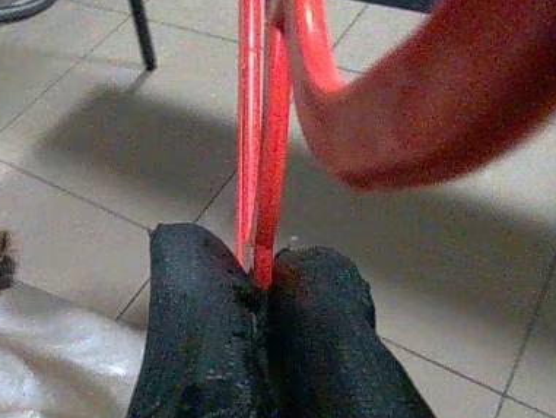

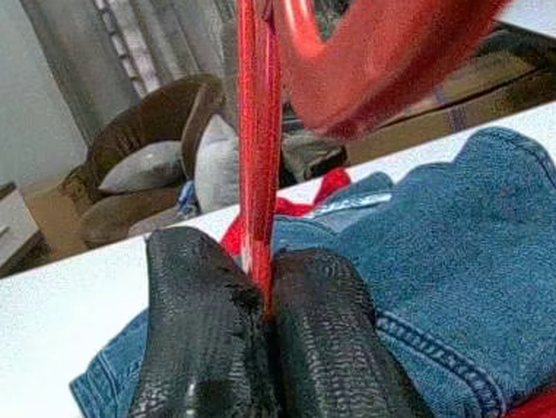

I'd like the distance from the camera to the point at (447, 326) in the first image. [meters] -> 0.868 m
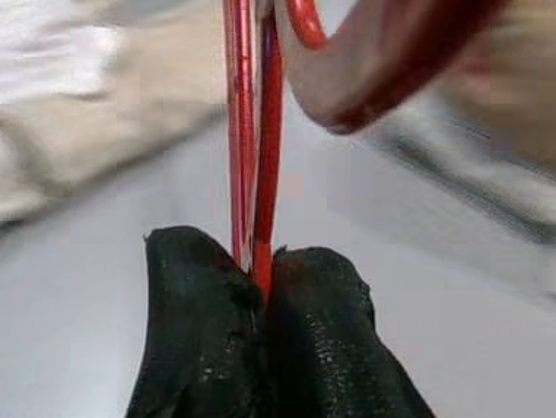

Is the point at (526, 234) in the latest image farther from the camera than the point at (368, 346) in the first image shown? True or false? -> True
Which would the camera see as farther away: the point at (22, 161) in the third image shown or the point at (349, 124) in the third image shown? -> The point at (22, 161) in the third image shown
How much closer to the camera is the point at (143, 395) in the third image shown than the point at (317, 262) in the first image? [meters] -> 0.021 m
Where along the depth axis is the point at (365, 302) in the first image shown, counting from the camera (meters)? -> 0.078 m
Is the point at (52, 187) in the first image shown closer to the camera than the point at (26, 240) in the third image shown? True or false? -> False
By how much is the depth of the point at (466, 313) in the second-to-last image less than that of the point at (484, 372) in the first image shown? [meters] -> 0.605 m
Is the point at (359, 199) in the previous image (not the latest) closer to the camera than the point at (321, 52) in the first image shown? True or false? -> False
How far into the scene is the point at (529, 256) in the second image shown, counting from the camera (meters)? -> 0.245 m
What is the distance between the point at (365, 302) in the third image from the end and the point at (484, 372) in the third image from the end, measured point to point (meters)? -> 0.823 m
